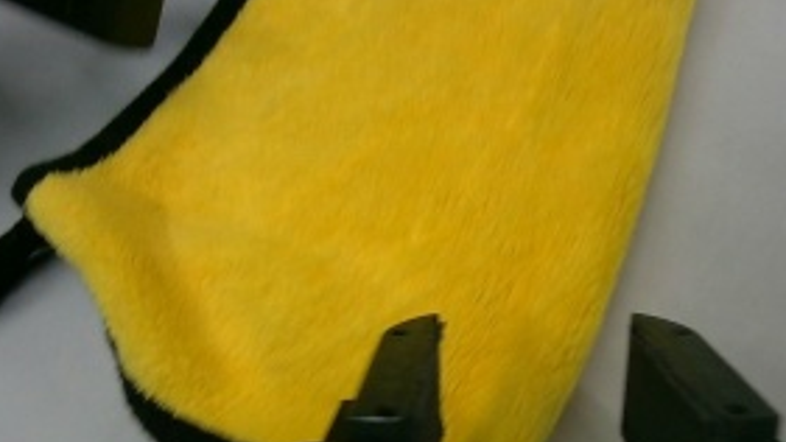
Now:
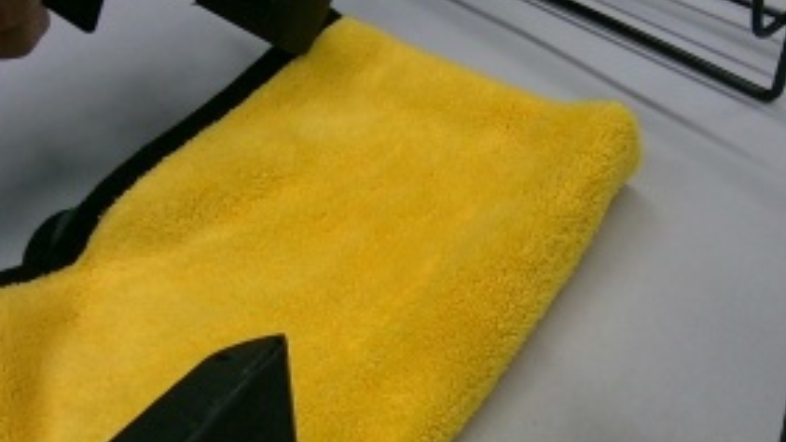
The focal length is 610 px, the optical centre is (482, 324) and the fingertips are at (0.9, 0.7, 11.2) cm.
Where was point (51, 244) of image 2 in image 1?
[108, 124]
